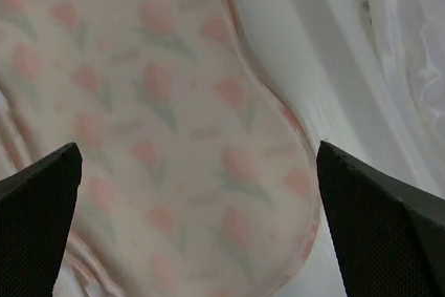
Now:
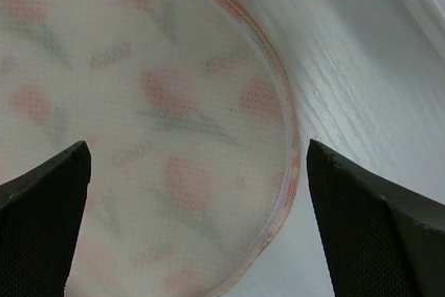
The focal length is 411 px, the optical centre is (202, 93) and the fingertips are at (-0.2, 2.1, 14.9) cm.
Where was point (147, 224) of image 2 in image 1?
[204, 251]
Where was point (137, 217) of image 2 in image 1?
[198, 246]
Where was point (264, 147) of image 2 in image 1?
[294, 214]
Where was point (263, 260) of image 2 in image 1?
out of view
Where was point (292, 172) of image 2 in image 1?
[311, 235]
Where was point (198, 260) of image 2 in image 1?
[233, 285]
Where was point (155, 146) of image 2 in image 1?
[221, 198]
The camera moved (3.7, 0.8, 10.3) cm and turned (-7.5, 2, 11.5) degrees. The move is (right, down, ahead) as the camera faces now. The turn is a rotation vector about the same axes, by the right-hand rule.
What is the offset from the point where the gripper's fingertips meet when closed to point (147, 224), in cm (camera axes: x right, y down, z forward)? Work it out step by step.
In image 1: (204, 251)
Lens distortion: small
Corrected for the turn = (204, 251) rotated by (7.5, -2, -11.5) degrees = (215, 190)
Disparity in x = 215 - 147 = 68 px
Pixels from centre = 215 - 202 = 13 px
Depth = (focal length * move right - pixels from centre * move ahead) / disparity = (411 * 3.7 - 13 * 10.3) / 68 = (1520.7 - 133.9) / 68 = 1386.8 / 68 = 20.4 cm
Right of the camera = (x - centre x) * depth / focal length = (147 - 202) * 20.4 / 411 = -2.7 cm
Down from the camera = (y - centre y) * depth / focal length = (224 - 93) * 20.4 / 411 = 6.5 cm
Offset = (right, down, depth) - fingertips = (-2.7, 6.5, 20.4) - (-0.2, 2.1, 14.9) = (-2.5, 4.4, 5.5) cm
Between the fingers? no
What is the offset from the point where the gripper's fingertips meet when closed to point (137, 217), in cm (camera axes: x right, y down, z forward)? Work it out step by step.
In image 1: (198, 246)
Lens distortion: small
Corrected for the turn = (198, 246) rotated by (7.5, -2, -11.5) degrees = (208, 187)
Disparity in x = 208 - 137 = 71 px
Pixels from centre = 208 - 202 = 6 px
Depth = (focal length * move right - pixels from centre * move ahead) / disparity = (411 * 3.7 - 6 * 10.3) / 71 = (1520.7 - 61.8) / 71 = 1458.9 / 71 = 20.5 cm
Right of the camera = (x - centre x) * depth / focal length = (137 - 202) * 20.5 / 411 = -3.2 cm
Down from the camera = (y - centre y) * depth / focal length = (217 - 93) * 20.5 / 411 = 6.2 cm
Offset = (right, down, depth) - fingertips = (-3.2, 6.2, 20.5) - (-0.2, 2.1, 14.9) = (-3.0, 4.1, 5.6) cm
Between the fingers? no
